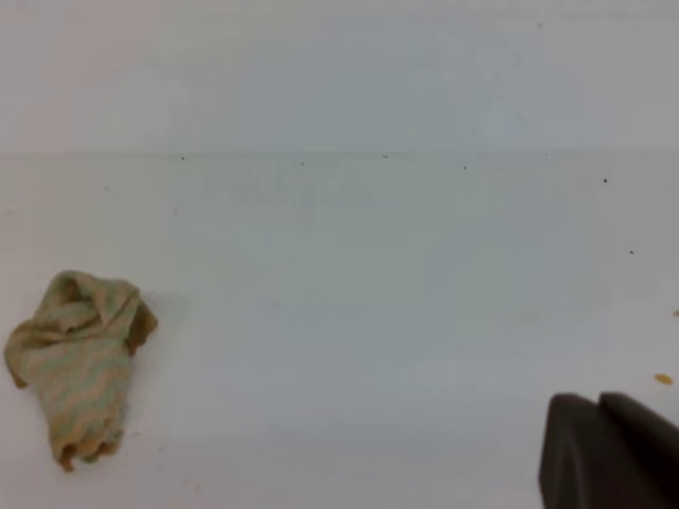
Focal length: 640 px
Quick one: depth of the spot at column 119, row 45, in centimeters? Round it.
about 41 cm
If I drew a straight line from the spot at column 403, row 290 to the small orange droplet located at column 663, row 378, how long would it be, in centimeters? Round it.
about 15 cm
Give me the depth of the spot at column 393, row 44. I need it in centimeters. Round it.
about 40 cm
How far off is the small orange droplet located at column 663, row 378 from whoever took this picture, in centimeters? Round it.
about 34 cm
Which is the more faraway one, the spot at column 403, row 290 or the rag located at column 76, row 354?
the spot at column 403, row 290
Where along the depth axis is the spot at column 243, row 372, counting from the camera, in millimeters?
about 357 mm
